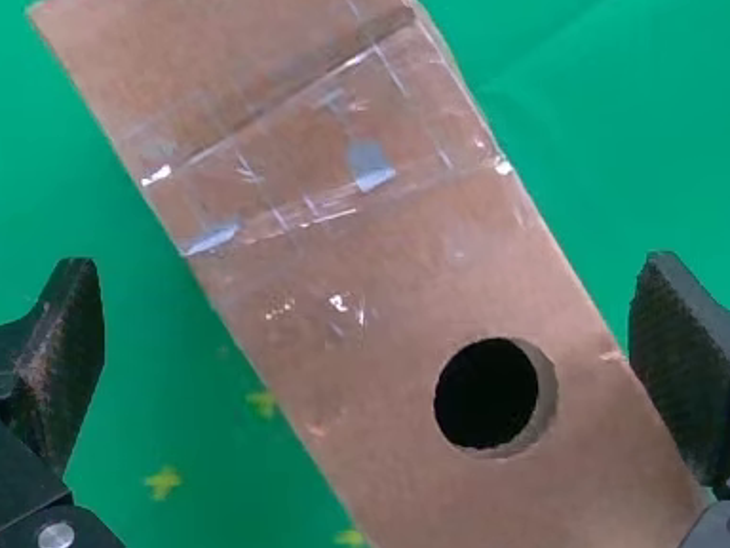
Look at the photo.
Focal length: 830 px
> How far does the camera sit from pixel (217, 200)?
approximately 12.2 cm
> What distance is pixel (97, 455) from the camera at?
approximately 40.7 cm
> What is the direct line distance between pixel (97, 455) and pixel (575, 328)?
approximately 33.1 cm
> How far does the camera sit from pixel (575, 328)?
approximately 13.2 cm
